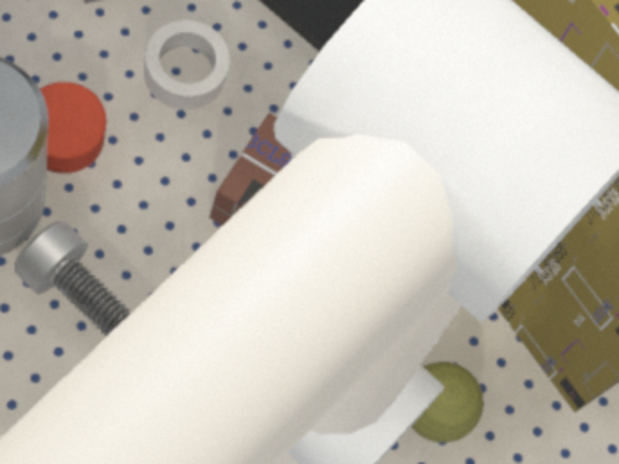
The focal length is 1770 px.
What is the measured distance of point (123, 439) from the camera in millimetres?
416

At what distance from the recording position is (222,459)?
42.3cm

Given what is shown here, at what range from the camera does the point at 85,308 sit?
3.043 ft

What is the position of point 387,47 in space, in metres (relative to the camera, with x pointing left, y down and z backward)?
(-0.019, -0.046, -0.440)

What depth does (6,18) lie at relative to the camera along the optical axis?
100.2cm

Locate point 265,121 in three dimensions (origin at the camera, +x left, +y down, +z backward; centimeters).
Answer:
(2.4, -6.0, -95.8)

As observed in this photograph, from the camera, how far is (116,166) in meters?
0.981

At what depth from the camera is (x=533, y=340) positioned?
96.7 cm

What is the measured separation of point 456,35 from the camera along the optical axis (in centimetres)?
44.2

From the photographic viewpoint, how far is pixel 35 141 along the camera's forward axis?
86.1 centimetres

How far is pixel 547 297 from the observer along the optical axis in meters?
0.923
